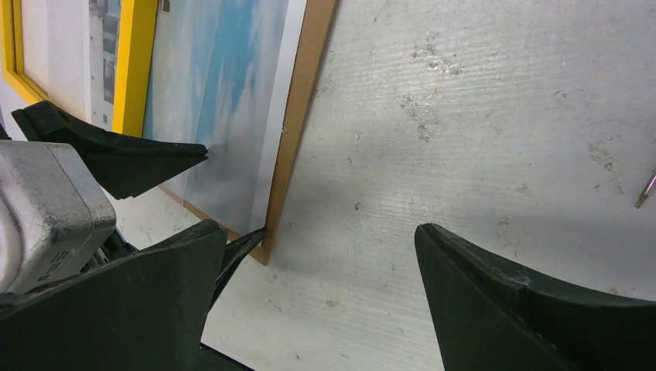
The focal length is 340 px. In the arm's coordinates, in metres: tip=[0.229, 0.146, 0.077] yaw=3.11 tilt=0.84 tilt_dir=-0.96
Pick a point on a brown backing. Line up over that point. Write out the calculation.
Brown backing: pixel (317, 26)
Spot straight below the gripper: (386, 191)
Offset right in the image ≈ -0.049 m
Offset up in the image ≈ 0.100 m
Image right, in the arm's axes = (cos(yaw), sin(yaw)) = (cos(3.11), sin(3.11)) = (-1.000, 0.032)
Image up, in the arm's axes = (-sin(yaw), cos(yaw)) = (-0.032, -1.000)
Move = offset right · image right + offset up · image up = -0.049 · (-1.000, 0.032) + 0.100 · (-0.032, -1.000) = (0.046, -0.102) m
Goal = tip + move = (0.229, 0.146) + (0.046, -0.102) = (0.275, 0.044) m
Length of the move = √(0.046² + (-0.102)²) = 0.112 m
Lined up before moving (within 0.02 m)? 0.112 ≥ 0.02, so no
